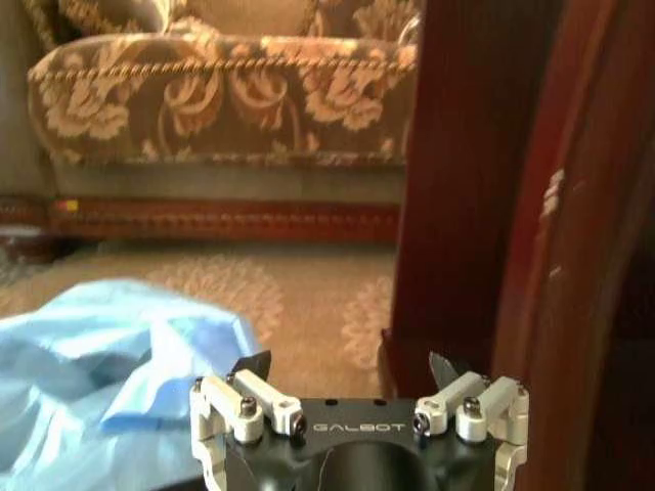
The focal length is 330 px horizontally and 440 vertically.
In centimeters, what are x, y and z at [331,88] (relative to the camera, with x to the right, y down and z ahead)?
(0.1, -29.2, 79.5)

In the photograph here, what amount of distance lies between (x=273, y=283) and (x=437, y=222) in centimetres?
51.5

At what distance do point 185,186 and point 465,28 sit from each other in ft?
2.442

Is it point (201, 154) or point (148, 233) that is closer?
point (201, 154)

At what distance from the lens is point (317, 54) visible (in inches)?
31.38

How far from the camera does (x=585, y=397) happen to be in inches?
9.73

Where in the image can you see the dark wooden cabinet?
[491,184]

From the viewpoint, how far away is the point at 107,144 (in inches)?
30.95

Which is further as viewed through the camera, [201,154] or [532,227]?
[201,154]

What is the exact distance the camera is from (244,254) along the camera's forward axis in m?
1.075

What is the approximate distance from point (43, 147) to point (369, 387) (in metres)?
0.877

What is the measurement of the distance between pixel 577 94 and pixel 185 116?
0.783 m

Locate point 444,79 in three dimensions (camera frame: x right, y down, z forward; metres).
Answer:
(0.180, -0.204, 0.523)

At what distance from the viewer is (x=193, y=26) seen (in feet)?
4.251

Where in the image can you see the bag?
(113, 377)

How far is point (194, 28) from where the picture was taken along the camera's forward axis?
1272 mm

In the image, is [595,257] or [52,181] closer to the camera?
[595,257]

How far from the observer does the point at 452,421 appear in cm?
13.5

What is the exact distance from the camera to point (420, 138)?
54.8 cm
